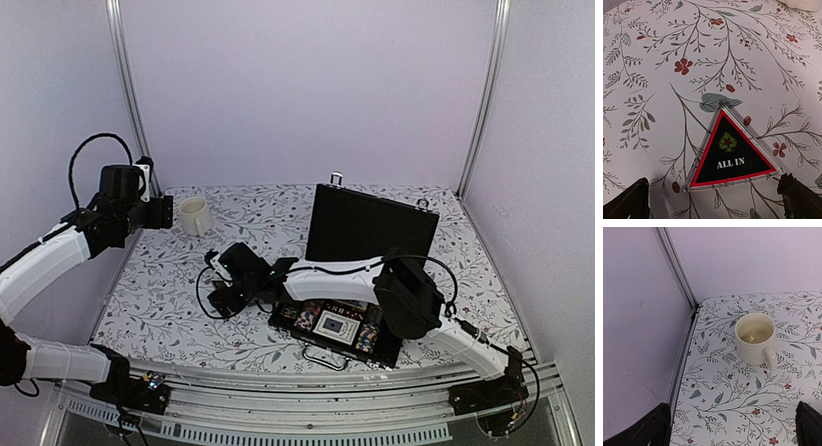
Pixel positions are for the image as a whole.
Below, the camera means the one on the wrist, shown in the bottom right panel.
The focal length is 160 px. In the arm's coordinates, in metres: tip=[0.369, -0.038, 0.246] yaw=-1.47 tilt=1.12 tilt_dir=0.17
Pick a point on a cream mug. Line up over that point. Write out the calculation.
Cream mug: at (756, 339)
Spot straight below the gripper: (751, 430)
Error right in the picture ≈ 0.026 m
Error up in the picture ≈ 0.219 m
Picture right, in the arm's axes = (cos(yaw), sin(yaw)) = (cos(-1.47), sin(-1.47)) = (0.101, -0.995)
Picture up, in the arm's axes = (-sin(yaw), cos(yaw)) = (0.995, 0.101)
Move = error right × picture right + error up × picture up = 0.026 × (0.101, -0.995) + 0.219 × (0.995, 0.101) = (0.221, -0.004) m
Target = tip + move = (0.369, -0.038) + (0.221, -0.004) = (0.590, -0.042) m
Length of the move = √(0.221² + (-0.004)²) = 0.221 m
Lined up before moving (within 0.02 m)? 0.221 ≥ 0.02, so no
